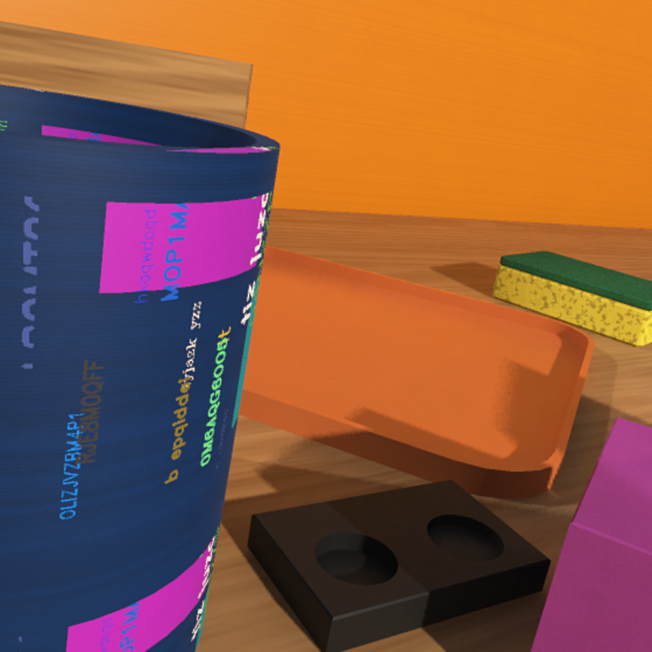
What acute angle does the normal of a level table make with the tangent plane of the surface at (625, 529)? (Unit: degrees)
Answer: 90
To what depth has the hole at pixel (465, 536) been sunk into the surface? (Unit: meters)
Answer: 0.004
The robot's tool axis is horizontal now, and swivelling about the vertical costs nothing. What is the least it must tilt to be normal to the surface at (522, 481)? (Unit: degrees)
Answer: 0
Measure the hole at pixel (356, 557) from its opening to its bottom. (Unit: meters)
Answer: 0.005
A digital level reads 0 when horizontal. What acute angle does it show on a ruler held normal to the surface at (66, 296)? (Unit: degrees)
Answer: 1
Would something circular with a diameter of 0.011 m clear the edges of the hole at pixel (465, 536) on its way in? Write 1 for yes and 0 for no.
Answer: 1
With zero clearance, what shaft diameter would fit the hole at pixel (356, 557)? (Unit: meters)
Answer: 0.021
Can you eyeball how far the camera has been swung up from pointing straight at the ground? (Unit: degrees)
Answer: 72
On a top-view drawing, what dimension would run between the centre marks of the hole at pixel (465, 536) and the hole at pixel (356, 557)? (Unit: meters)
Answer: 0.035
